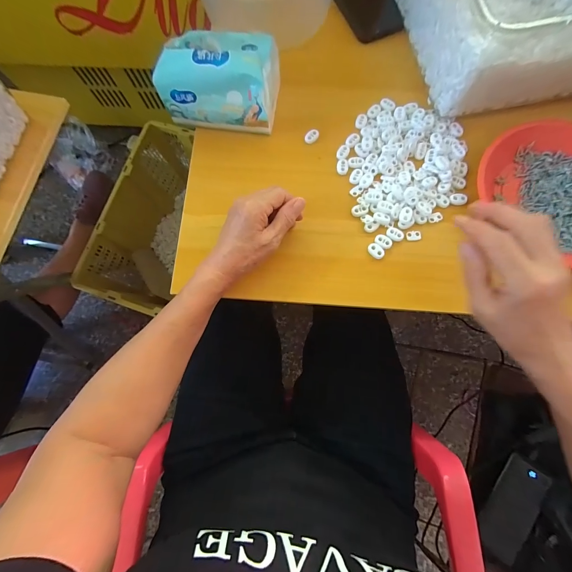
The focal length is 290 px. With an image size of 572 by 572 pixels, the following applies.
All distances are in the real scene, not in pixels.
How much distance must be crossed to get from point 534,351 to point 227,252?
31.0 centimetres

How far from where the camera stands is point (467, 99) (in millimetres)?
365

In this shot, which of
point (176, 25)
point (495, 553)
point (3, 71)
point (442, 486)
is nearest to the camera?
point (442, 486)

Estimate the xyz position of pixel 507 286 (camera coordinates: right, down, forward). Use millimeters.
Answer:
(191, 1, 249)

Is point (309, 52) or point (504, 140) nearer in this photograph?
point (504, 140)

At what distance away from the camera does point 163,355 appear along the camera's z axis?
0.299 metres

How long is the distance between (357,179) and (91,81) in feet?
3.043

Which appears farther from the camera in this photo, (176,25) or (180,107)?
(176,25)

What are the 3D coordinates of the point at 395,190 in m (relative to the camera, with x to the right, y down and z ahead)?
(0.144, -0.126, 0.378)

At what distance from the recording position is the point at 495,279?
25.7 centimetres

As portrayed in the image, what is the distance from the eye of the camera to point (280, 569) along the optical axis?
199mm

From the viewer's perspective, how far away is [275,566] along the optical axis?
0.656ft

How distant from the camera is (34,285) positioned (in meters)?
0.610

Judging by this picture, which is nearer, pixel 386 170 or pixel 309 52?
pixel 386 170

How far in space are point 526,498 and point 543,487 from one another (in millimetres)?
31

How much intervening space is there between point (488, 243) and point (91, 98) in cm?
111.2

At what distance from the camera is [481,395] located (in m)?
0.522

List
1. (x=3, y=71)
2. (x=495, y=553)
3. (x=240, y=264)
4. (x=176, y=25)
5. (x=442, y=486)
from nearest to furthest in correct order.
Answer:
1. (x=240, y=264)
2. (x=442, y=486)
3. (x=495, y=553)
4. (x=176, y=25)
5. (x=3, y=71)

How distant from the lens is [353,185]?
38.9cm

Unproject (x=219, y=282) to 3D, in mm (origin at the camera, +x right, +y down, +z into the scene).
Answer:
(-75, -4, 325)

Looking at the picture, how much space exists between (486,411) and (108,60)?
4.815 ft

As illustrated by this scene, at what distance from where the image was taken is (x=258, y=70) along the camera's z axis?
0.342 m

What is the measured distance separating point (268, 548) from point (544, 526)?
1.727ft
